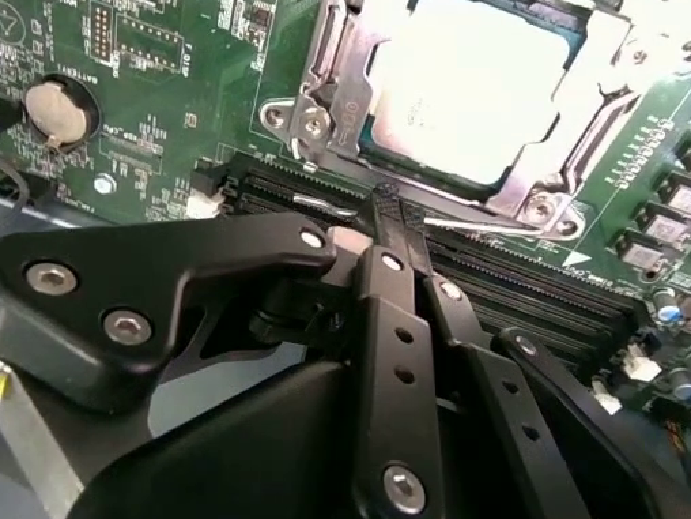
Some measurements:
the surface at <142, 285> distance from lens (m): 0.078
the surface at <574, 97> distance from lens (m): 0.135
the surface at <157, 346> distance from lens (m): 0.070
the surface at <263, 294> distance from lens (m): 0.105
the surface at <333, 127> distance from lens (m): 0.153
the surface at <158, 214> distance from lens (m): 0.191
